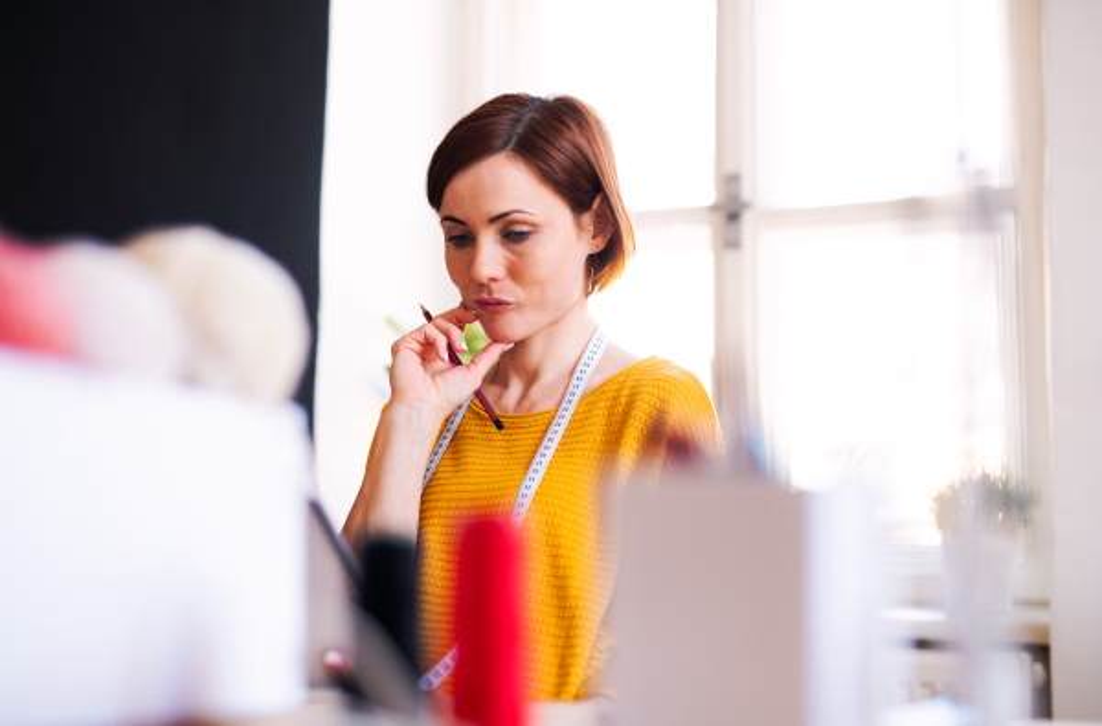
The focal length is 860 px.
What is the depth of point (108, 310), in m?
1.028
